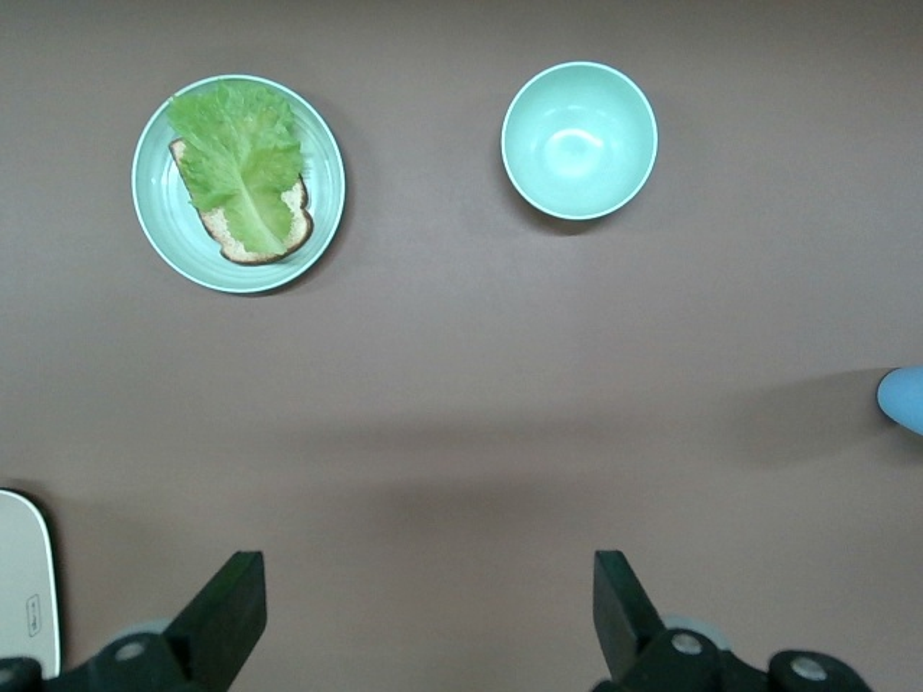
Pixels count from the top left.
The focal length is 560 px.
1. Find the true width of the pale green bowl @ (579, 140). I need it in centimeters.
13.5
